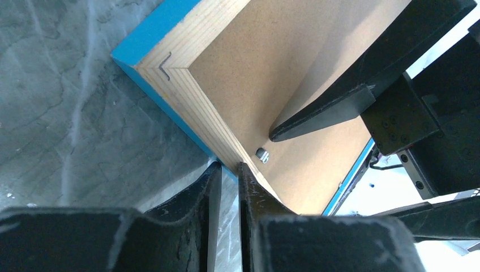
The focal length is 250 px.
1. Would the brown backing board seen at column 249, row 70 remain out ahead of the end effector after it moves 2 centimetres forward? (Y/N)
Y
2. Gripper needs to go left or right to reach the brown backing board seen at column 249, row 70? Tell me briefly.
Right!
